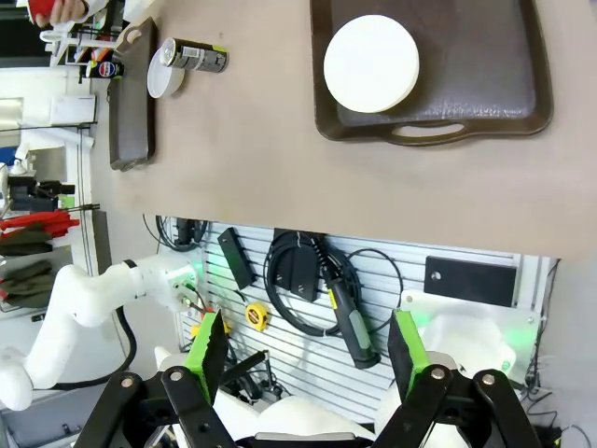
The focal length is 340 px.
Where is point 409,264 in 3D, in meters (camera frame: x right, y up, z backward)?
(0.186, -0.054, -0.550)

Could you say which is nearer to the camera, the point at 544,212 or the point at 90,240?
the point at 544,212

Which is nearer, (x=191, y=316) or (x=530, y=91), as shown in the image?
(x=530, y=91)

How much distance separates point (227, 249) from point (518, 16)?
754 mm

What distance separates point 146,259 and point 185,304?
0.556 feet

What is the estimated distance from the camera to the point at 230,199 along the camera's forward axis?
1.949 feet

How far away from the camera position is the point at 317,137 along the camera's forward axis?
45.7 centimetres

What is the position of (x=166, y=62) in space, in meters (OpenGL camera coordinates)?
(-0.218, 0.280, -0.476)

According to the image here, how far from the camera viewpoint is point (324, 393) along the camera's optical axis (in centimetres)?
73.2

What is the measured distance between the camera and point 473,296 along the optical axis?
18.68 inches

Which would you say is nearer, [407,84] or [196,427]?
[196,427]

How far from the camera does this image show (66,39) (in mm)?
2037

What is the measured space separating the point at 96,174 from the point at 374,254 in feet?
12.859

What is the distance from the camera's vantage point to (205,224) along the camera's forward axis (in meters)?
0.879

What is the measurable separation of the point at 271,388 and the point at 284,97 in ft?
2.318

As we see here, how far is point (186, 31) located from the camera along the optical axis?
0.615m

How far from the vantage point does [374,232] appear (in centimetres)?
42.7

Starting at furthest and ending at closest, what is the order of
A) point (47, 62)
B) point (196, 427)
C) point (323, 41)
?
point (47, 62), point (323, 41), point (196, 427)

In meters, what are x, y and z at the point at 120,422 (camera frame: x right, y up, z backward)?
(-0.052, -0.056, -0.078)

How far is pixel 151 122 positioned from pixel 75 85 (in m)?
3.792

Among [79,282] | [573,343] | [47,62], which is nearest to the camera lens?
[79,282]

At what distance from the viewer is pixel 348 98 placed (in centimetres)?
35.1

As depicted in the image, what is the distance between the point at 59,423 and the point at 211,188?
4.339 m
